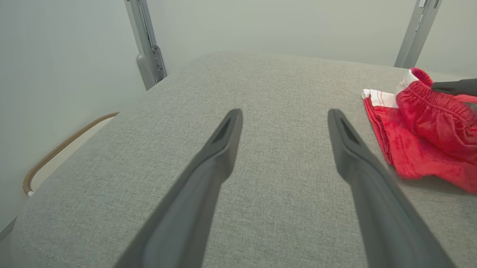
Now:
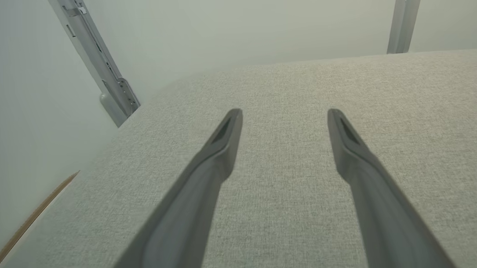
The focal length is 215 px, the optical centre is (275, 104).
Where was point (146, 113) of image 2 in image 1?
[187, 71]
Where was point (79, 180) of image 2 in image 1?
[137, 106]
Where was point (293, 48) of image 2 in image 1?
[311, 48]
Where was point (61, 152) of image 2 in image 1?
[99, 95]
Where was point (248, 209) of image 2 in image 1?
[263, 138]
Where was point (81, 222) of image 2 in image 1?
[143, 129]
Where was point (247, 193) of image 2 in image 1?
[263, 130]
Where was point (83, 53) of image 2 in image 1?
[132, 17]
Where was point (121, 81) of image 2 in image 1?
[155, 48]
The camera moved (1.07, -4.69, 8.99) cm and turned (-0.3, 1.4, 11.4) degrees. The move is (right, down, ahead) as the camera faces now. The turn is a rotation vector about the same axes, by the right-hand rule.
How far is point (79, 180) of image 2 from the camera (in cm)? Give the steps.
Match in image 1: (137, 106)
Lens distortion: too large to triangulate
Depth ≈ 25.4 cm
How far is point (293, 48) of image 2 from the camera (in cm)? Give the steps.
Match in image 1: (311, 48)
Lens distortion: small
With the camera's turn undone = (311, 48) rotated by (0.3, -1.4, -11.4) degrees = (294, 41)
Disparity in y = 41 - 48 = -7 px, too small to triangulate
Depth ≈ 71.5 cm
